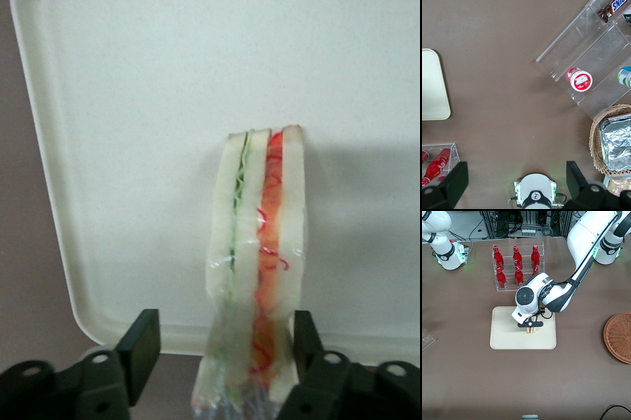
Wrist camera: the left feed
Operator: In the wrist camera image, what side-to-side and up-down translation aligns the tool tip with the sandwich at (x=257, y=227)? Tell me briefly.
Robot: Approximately 0.5 inches to the right and 1.9 inches up.
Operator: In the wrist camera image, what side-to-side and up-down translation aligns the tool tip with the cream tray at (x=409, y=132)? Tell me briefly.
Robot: Approximately 4.2 inches to the right and 3.7 inches up.
